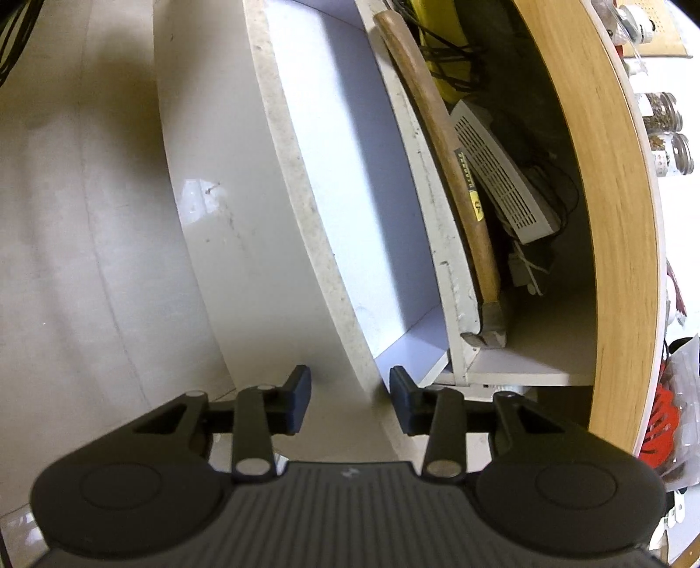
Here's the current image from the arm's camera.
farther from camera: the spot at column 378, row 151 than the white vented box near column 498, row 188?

yes

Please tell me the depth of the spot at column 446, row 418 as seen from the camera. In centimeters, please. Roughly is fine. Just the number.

8

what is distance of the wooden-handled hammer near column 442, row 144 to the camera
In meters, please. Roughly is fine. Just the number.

0.23

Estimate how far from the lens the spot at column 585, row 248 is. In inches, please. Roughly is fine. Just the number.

13

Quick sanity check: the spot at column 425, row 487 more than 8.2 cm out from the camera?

no

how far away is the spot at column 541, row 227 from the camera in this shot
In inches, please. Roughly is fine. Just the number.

9

